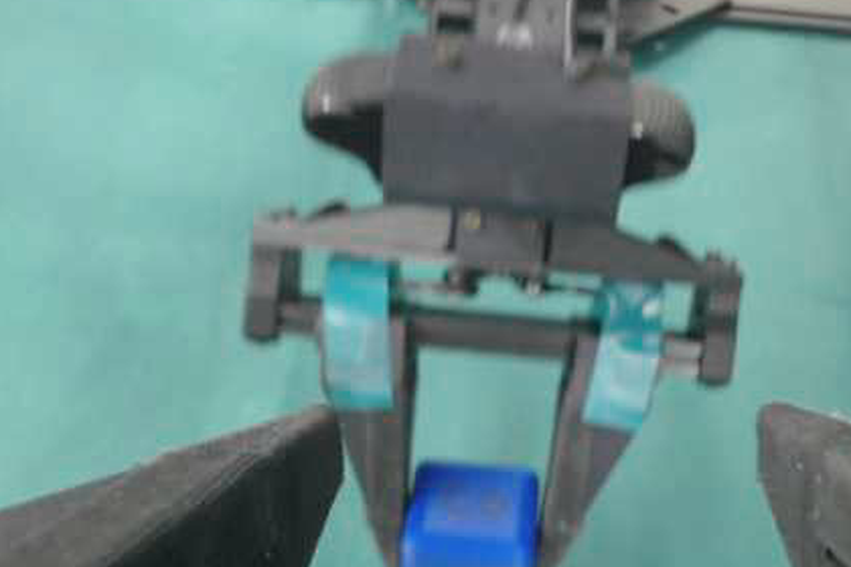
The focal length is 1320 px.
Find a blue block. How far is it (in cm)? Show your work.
Position in the image: (471, 515)
Opposite edges: (404, 540), (533, 550)
Apparent size = √((533 - 404)² + (550 - 540)²) = 129 px
Actual size ≈ 3.4 cm
Distance = focal length · actual size / apparent size = 1320 · 3.4 / 129 = 34.8 cm
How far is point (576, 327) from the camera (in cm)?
33.6
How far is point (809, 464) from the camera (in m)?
0.14
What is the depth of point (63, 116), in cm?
60.9
